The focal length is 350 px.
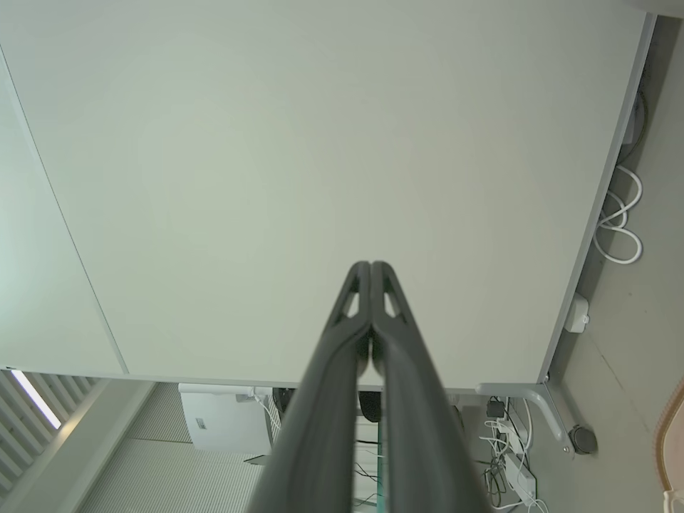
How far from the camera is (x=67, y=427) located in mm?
2626

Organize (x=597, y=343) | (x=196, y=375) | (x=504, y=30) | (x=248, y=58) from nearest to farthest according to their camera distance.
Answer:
(x=504, y=30) < (x=248, y=58) < (x=597, y=343) < (x=196, y=375)

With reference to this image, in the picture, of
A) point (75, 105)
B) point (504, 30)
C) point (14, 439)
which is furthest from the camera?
point (14, 439)

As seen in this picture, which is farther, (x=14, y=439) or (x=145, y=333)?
(x=14, y=439)

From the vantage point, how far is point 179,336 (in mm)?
974

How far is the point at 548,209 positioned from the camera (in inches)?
27.34

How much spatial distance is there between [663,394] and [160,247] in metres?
1.075

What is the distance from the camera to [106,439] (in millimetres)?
2703

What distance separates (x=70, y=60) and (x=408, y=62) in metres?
0.613

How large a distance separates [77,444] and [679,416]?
11.211 ft

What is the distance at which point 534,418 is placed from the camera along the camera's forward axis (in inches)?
44.55

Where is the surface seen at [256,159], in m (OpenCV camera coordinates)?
(-0.170, -0.193, 0.714)

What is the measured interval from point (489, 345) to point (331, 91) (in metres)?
0.717

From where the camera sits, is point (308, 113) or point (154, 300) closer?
point (308, 113)

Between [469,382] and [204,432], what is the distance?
967mm

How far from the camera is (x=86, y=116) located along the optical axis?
0.701 metres

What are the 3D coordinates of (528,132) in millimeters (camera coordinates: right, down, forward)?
(351, -236, 628)

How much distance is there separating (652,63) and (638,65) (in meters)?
0.098

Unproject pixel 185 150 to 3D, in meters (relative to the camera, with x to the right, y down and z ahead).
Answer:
(-0.310, -0.210, 0.718)

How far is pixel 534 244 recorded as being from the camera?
2.417 ft

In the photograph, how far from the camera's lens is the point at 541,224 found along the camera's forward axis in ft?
2.340

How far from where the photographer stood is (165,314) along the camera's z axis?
0.939 meters

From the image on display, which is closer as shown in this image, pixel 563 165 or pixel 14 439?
pixel 563 165
